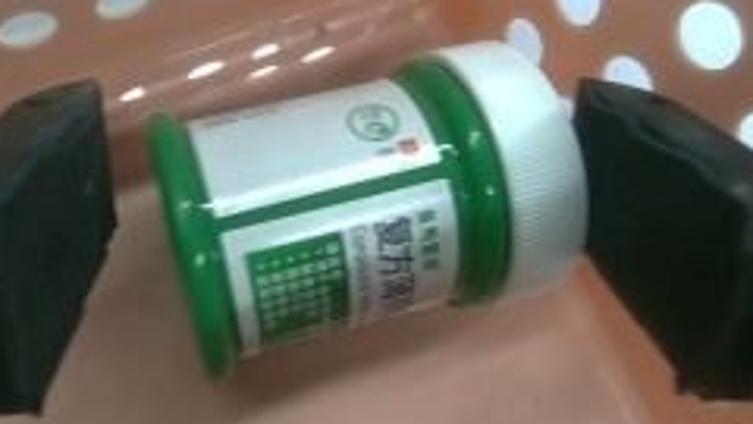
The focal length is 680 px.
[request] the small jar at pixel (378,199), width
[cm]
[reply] 3.2cm.
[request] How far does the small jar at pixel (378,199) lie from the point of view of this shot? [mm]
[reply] 87mm.
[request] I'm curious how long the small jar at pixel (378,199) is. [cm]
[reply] 5.3cm.
